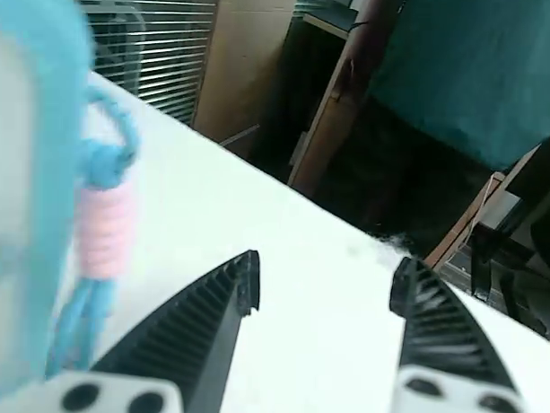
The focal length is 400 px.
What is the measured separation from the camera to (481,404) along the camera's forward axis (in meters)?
0.07

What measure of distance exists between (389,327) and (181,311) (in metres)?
0.27

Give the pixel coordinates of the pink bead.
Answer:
[105,230]

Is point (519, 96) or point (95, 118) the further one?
point (519, 96)

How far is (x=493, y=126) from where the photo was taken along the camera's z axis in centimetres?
75.6

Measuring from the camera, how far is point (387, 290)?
375mm

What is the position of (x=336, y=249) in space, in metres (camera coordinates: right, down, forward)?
(0.061, 0.042, 0.399)

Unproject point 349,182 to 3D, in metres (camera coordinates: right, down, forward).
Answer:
(0.190, -0.061, 1.022)

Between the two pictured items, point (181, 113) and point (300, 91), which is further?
point (300, 91)

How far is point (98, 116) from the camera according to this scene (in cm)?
44.8

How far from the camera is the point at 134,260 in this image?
0.30m

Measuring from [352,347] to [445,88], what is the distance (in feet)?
2.03

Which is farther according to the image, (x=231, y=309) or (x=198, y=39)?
(x=198, y=39)

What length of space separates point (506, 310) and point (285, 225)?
5.403ft

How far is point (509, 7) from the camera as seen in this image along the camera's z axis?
2.150 ft

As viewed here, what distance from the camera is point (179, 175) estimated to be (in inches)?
16.17

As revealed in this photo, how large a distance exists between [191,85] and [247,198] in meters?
0.77

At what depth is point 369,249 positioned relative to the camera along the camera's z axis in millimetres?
419
